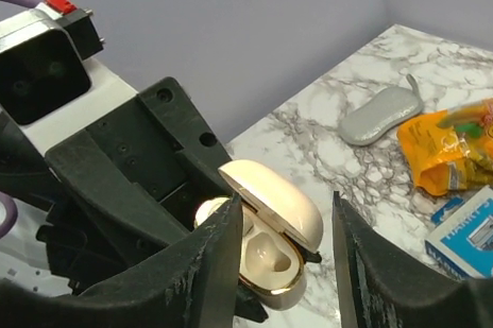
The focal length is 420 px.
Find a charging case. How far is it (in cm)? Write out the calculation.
Pixel: (283, 221)
Edges: (265, 167), (292, 306)
Apparent size = √((292 − 265)² + (306 − 167)²) = 142 px
Physical size ≈ 5.3 cm
Depth = focal length × physical size / apparent size = 420 × 5.3 / 142 = 15.7 cm
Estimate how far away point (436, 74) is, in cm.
77.7
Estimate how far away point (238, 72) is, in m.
0.808
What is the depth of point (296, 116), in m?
0.818
